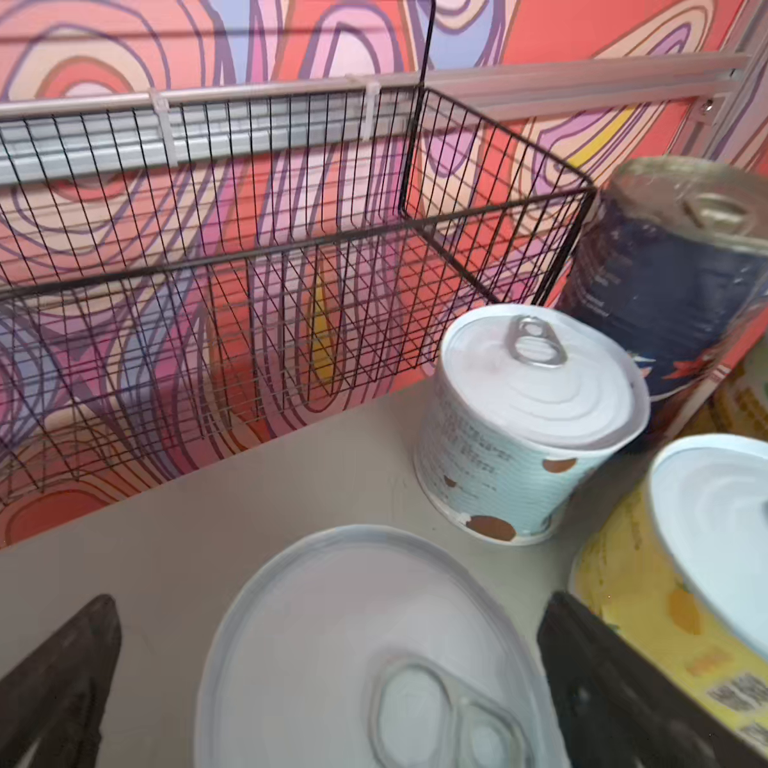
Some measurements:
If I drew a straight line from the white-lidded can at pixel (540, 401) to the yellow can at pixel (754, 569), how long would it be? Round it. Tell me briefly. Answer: ~7 centimeters
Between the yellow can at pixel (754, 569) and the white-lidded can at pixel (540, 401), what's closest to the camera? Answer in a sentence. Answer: Pretty sure it's the yellow can.
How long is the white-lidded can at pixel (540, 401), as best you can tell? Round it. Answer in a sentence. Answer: I'd say 9 centimeters.
